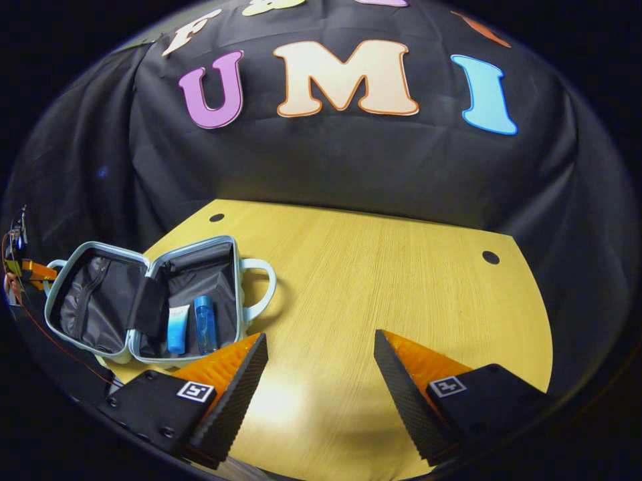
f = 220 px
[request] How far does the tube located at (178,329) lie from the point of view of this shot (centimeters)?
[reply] That's 30 centimeters.
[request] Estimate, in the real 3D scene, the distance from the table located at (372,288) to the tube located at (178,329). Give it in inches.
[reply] The distance is about 15 inches.
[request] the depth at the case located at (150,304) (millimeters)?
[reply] It's 311 millimeters away.
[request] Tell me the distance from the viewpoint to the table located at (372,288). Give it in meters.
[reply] The camera is 0.41 meters from the table located at (372,288).
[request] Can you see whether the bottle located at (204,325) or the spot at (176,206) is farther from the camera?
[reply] The spot at (176,206) is the farther one.
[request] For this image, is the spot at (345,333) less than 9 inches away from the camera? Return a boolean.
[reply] False
